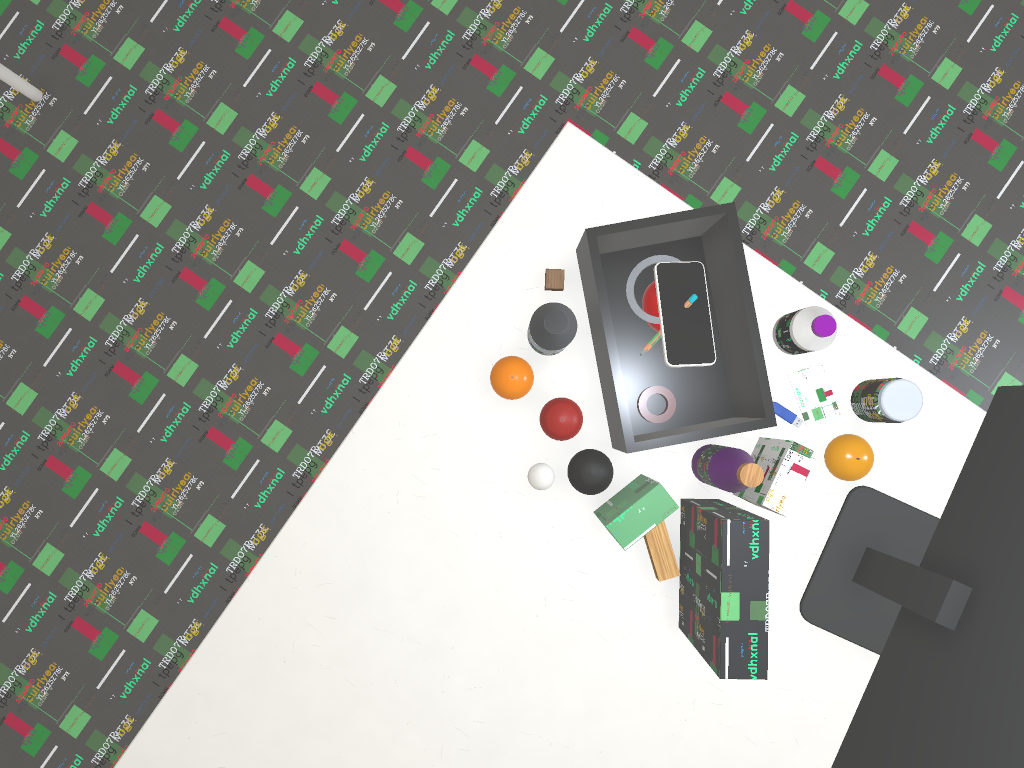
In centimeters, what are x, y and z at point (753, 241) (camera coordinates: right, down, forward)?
(54.6, -32.2, 214.6)

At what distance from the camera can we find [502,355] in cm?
141.2

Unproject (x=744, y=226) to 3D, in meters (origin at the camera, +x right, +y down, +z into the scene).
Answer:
(0.526, -0.356, 2.147)

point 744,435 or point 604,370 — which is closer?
point 604,370

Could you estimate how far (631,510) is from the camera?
1.236 metres

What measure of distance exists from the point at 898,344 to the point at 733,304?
1016 millimetres

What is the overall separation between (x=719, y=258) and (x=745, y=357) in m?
0.149

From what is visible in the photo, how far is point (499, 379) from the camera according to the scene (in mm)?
1356

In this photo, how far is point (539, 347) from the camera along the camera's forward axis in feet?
4.282

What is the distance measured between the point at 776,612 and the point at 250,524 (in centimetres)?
121.0

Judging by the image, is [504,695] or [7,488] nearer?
[504,695]

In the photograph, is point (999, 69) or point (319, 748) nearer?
point (319, 748)

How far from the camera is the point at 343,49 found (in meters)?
2.150

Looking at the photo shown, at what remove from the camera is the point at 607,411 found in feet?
4.541

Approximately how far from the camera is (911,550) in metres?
1.399

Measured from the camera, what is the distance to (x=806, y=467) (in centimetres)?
124.8

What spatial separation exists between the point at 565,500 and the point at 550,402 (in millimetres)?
153
